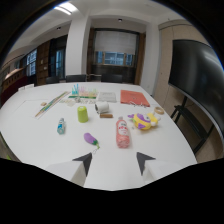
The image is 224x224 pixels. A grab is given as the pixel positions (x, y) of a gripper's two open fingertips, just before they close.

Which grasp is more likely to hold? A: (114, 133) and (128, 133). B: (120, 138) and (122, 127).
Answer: A

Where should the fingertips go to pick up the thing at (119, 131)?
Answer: [[114, 132], [128, 132]]

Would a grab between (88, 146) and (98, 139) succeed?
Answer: Yes

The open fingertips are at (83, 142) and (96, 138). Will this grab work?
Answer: Yes

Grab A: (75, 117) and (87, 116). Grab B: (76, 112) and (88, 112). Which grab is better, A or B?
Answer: B

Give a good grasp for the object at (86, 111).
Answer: [[76, 113], [88, 111]]

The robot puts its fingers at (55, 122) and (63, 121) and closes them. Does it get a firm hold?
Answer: No

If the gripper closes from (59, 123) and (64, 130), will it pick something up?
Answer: No

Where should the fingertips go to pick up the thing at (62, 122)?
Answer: [[56, 128], [68, 125]]

